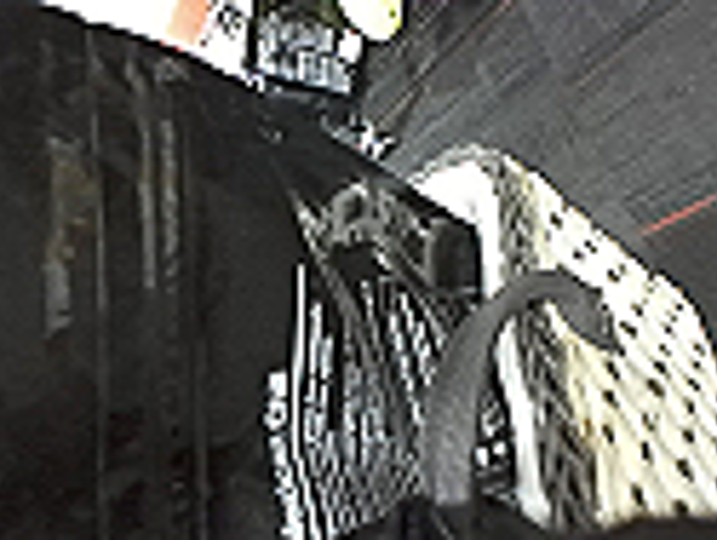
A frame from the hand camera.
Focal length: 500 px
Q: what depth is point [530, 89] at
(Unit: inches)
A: 41.1 in
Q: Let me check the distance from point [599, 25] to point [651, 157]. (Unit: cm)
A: 28.5 cm
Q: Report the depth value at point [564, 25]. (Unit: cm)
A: 99.5 cm
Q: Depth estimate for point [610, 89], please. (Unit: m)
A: 0.913 m
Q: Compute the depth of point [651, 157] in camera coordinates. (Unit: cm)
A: 84.8 cm
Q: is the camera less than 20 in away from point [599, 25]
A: no
